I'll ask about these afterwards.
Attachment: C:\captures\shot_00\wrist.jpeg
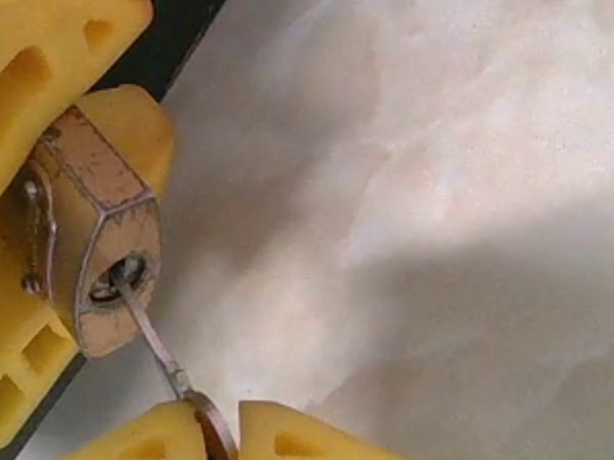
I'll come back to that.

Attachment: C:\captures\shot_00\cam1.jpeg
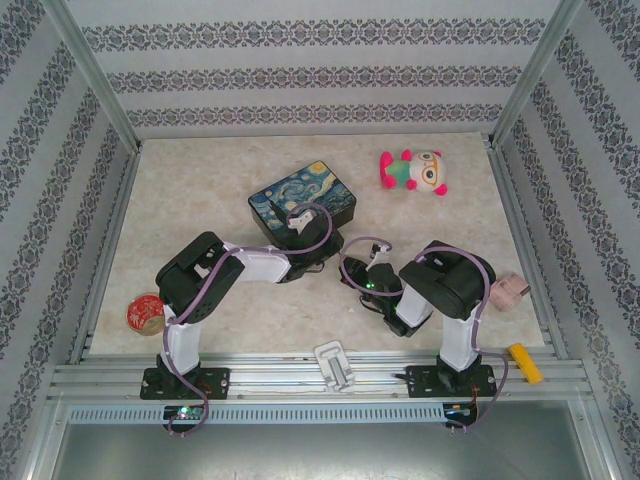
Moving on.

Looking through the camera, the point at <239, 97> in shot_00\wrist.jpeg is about 5.9 in away.
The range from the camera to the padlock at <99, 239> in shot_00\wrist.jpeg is 3.8 in.
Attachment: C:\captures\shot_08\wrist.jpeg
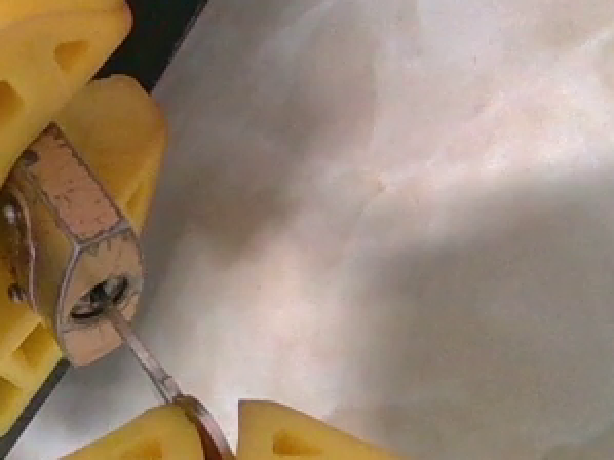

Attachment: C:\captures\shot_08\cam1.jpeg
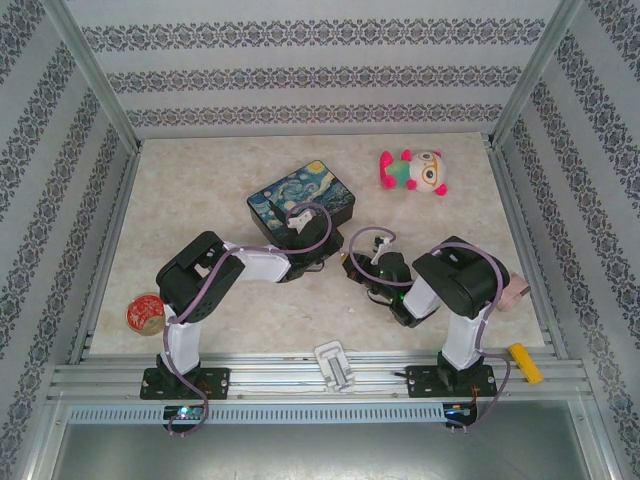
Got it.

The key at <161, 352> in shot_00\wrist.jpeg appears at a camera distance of 4.4 in.
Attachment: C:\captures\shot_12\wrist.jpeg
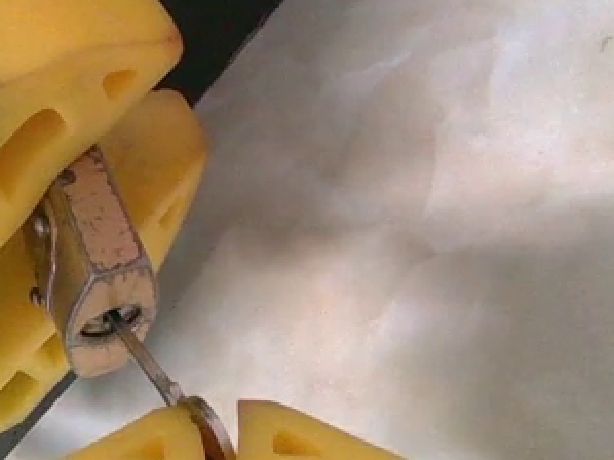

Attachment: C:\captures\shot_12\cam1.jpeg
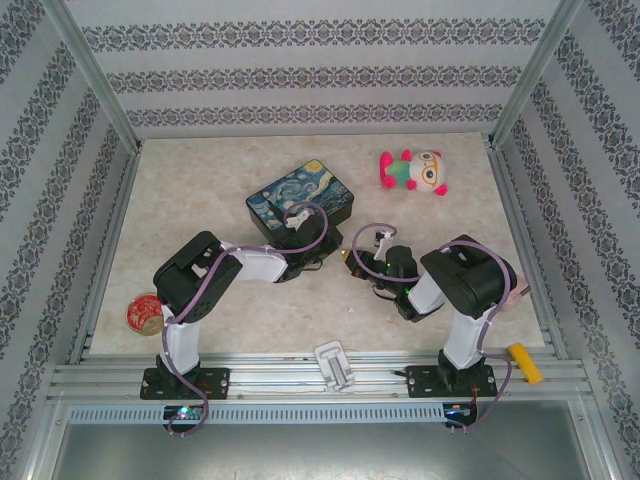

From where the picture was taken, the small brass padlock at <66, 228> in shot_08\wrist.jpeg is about 3.7 in away.
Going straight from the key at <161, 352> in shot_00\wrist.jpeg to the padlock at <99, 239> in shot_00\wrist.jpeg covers 0.9 in.
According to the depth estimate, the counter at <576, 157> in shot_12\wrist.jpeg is 4.3 in from the camera.
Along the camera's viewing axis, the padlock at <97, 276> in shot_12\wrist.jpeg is 3.9 in out.
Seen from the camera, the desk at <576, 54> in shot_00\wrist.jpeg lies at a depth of 3.9 in.
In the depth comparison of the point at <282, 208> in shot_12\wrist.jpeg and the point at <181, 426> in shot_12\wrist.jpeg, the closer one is the point at <181, 426> in shot_12\wrist.jpeg.
